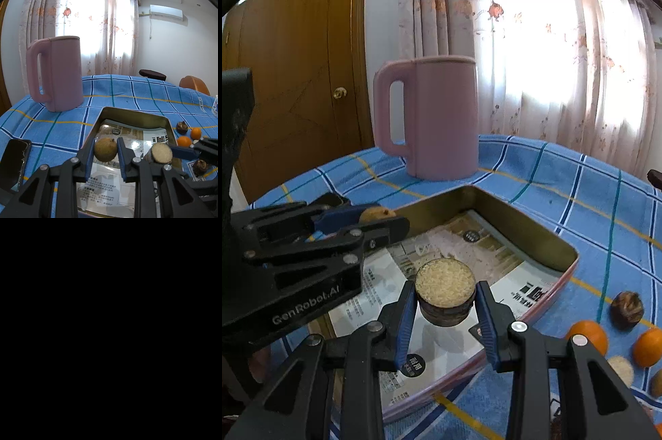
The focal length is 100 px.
Subtracting the depth of the paper-lined tin tray near x=135, y=115 from that of the point at x=175, y=119 gives 0.055 m.
Ranking the round brown fruit near x=105, y=149 and the point at x=89, y=126 by depth, the farther comes out as the point at x=89, y=126.
The range from the camera to the point at x=184, y=67 is 1.784 m.
Along the camera's viewing axis, the point at x=47, y=175 is 0.053 m out.
Of the point at x=29, y=133 and the point at x=72, y=109, nearest the camera position is the point at x=29, y=133.
In camera coordinates, the point at x=93, y=105 has a depth of 0.317 m.
The vector from the point at x=47, y=175 to the paper-lined tin tray near x=135, y=115 has a length of 0.197 m.
